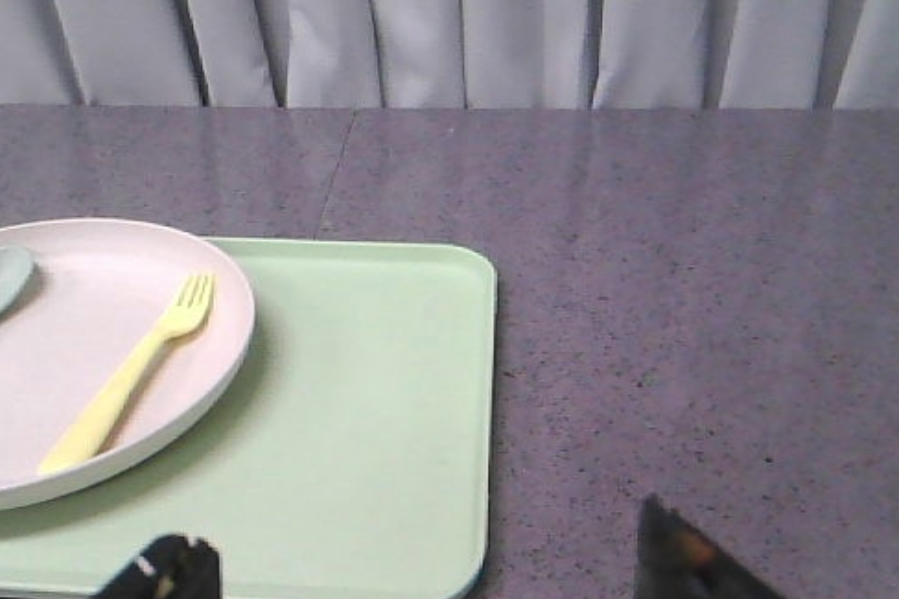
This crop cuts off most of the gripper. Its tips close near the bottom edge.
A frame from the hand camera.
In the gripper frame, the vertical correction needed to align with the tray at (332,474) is 12 cm down.
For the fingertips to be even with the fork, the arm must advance 27 cm.
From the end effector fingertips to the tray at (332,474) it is 29 cm.
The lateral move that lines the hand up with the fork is 15 cm left.
